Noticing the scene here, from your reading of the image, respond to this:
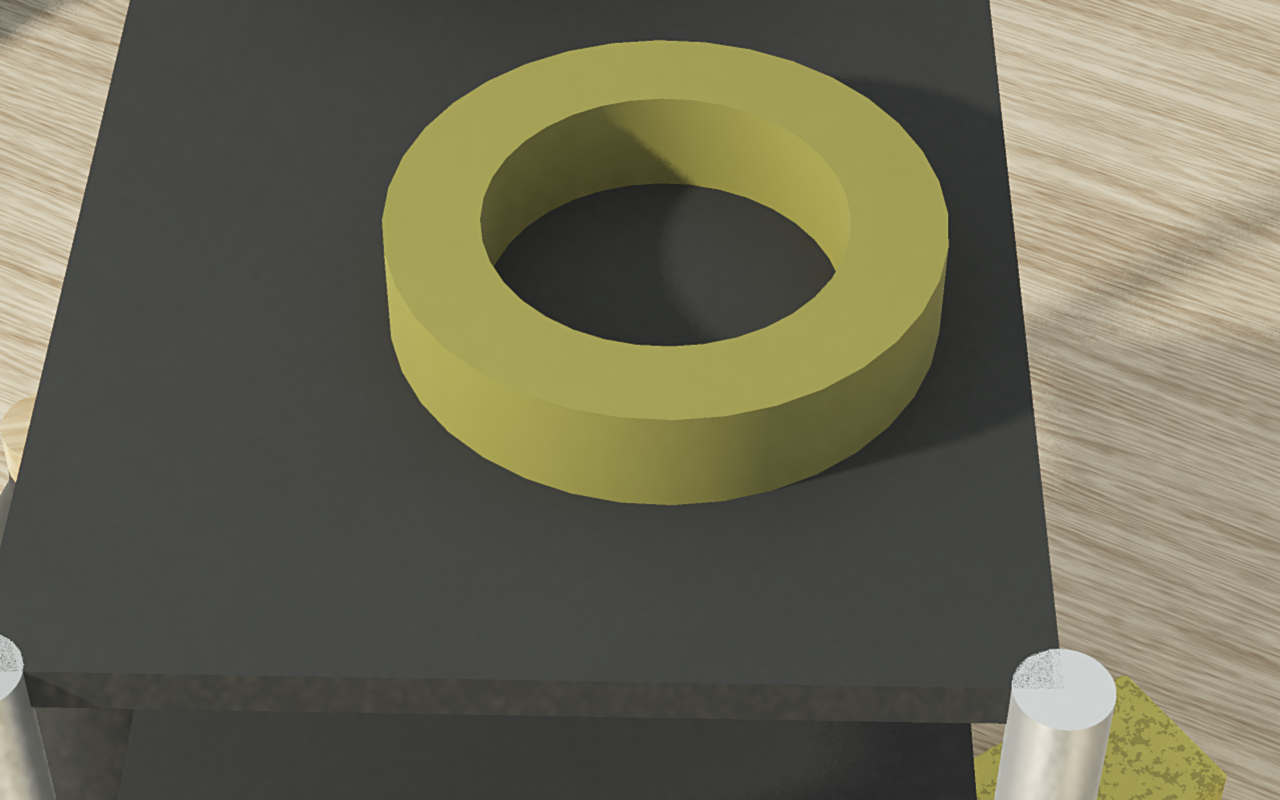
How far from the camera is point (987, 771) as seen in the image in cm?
114.0

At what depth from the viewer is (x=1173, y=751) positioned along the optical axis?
1147mm

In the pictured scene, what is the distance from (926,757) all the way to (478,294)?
187mm

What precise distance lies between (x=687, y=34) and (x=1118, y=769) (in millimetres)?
560

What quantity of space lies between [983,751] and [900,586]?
667mm

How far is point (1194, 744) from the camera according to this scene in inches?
45.29

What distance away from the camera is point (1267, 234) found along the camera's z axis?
1.424 m

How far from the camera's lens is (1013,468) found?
568mm

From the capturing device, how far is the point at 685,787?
0.677 meters

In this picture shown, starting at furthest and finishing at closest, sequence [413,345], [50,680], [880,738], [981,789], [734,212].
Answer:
[981,789] > [880,738] > [734,212] > [413,345] > [50,680]

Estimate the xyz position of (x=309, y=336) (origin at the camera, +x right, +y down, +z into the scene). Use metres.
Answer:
(-0.069, -0.013, 0.594)

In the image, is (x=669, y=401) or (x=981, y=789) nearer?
(x=669, y=401)

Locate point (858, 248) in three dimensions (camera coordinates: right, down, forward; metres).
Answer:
(0.044, -0.031, 0.577)

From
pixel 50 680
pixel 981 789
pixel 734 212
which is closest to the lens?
pixel 50 680

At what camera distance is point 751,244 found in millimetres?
614

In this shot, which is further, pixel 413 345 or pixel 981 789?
pixel 981 789

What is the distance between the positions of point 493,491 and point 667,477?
3.5 cm

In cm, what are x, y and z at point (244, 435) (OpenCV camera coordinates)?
(-8.0, 0.7, 57.4)

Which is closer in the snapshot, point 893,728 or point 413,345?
point 413,345

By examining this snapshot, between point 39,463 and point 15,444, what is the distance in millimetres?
331

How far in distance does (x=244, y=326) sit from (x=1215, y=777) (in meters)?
0.648

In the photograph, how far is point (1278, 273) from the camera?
1.404 meters

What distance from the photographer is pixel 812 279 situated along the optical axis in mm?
606
